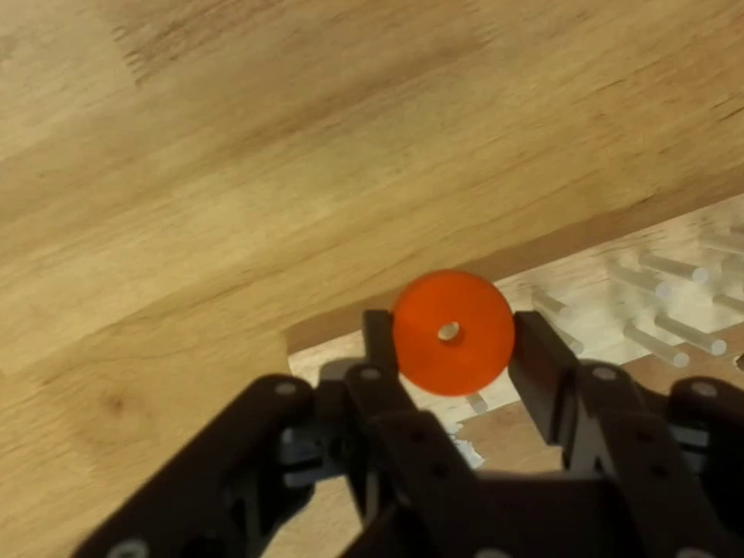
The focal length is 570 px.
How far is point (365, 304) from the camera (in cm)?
24.4
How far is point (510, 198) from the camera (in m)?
0.239
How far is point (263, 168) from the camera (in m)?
0.230
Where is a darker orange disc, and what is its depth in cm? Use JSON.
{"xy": [450, 363], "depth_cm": 16.8}
